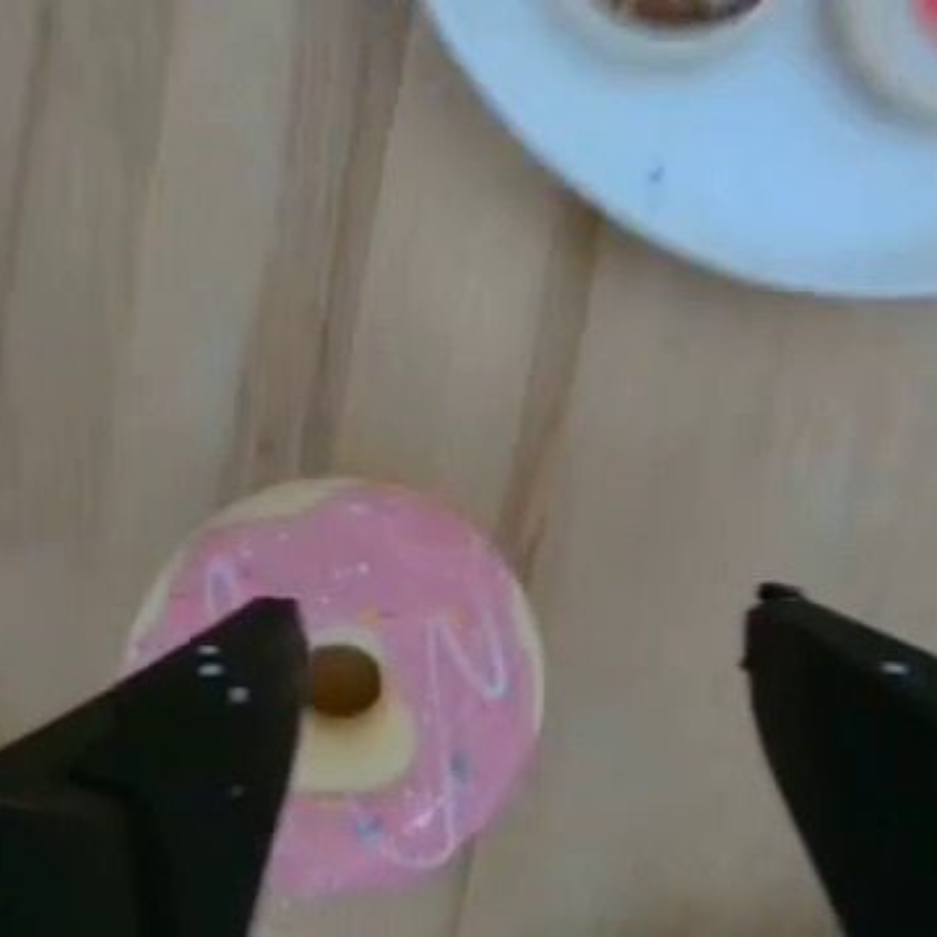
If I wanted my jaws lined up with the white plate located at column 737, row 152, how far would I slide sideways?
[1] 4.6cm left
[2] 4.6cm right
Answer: [2] 4.6cm right
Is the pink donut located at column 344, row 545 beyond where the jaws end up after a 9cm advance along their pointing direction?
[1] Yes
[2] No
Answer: [2] No
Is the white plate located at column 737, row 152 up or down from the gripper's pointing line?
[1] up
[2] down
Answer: [1] up
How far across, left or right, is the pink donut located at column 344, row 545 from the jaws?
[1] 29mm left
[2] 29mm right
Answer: [1] 29mm left
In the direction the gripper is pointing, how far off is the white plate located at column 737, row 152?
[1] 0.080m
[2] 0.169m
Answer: [1] 0.080m
